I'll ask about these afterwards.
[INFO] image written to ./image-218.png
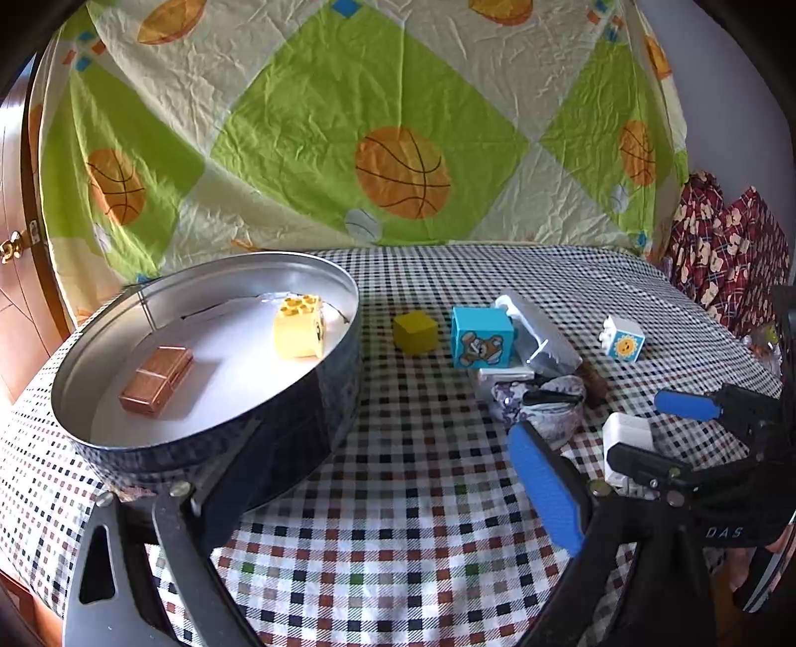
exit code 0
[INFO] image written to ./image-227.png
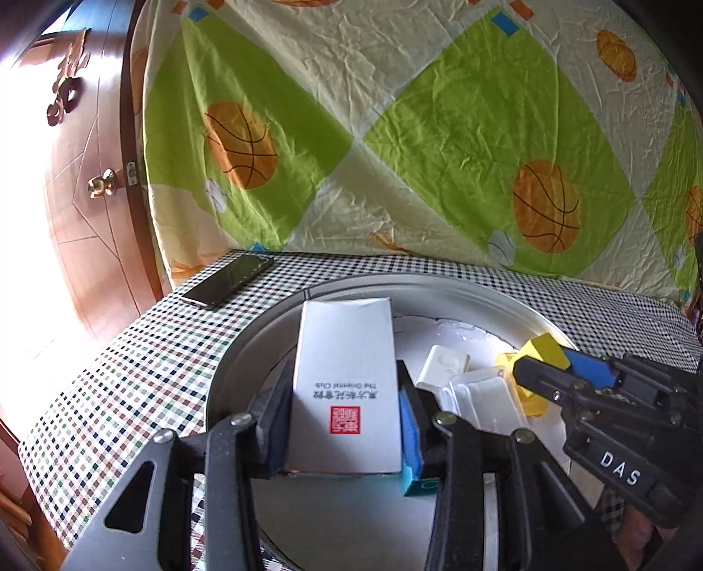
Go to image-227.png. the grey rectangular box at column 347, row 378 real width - 4 centimetres
